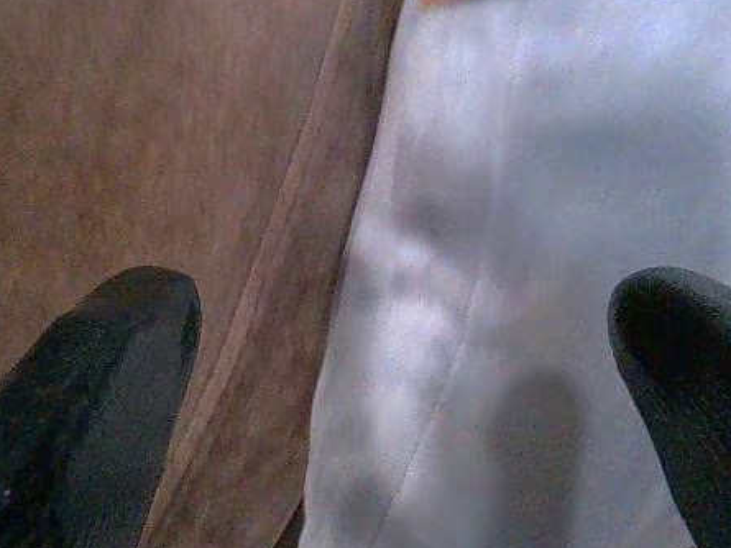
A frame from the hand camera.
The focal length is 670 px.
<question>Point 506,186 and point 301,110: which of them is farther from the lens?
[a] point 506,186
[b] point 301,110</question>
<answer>b</answer>
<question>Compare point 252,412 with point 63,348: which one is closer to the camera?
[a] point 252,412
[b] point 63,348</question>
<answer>b</answer>
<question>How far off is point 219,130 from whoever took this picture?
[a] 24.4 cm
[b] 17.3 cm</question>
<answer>b</answer>
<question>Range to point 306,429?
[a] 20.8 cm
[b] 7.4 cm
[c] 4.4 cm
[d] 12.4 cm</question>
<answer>a</answer>
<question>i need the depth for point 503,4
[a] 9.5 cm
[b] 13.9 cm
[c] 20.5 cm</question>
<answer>b</answer>
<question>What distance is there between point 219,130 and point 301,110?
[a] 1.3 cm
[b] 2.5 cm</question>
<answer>b</answer>
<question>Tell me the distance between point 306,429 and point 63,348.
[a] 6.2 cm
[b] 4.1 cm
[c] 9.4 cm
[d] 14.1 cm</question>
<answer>d</answer>
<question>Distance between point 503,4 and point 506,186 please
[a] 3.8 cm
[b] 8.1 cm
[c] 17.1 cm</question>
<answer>a</answer>
